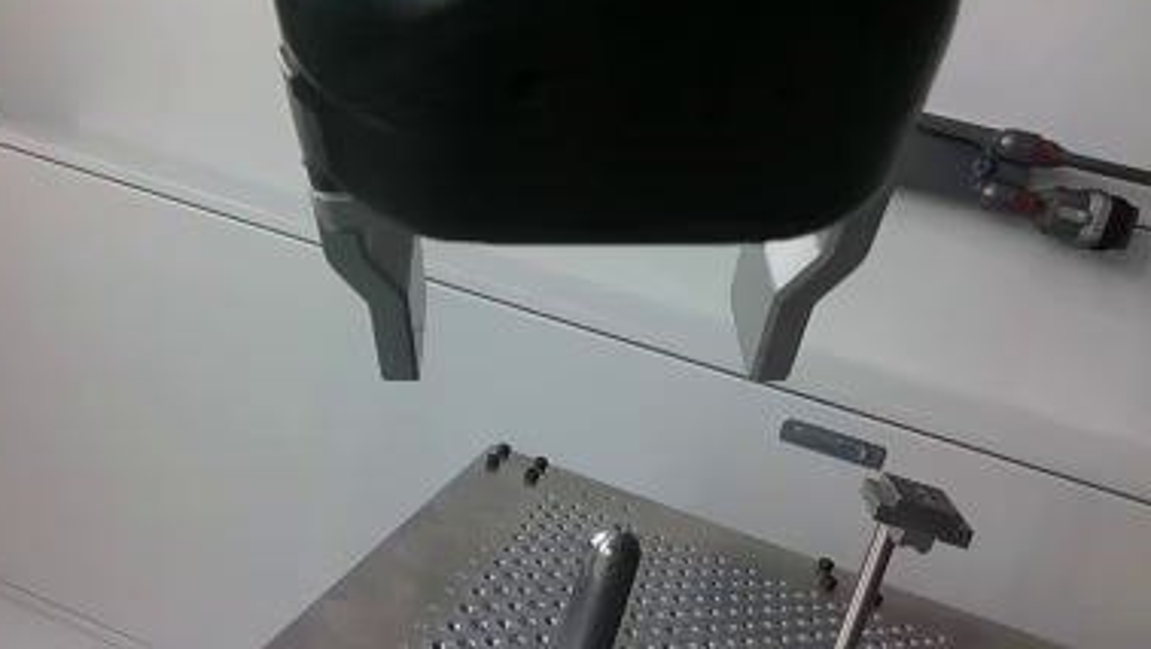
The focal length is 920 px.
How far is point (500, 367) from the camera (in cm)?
118.9
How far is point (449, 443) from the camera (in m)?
1.219
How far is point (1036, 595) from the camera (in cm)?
107.8
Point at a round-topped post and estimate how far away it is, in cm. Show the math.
Pixel: (598, 589)
Endpoints: (578, 583), (624, 598)
Size in the image = sqrt((624 - 578)**2 + (598 - 583)**2) = 48 px
Physical size ~ 1.0 cm
Distance from the camera = focal length * physical size / size in the image = 920 * 1.0 / 48 = 19.2 cm
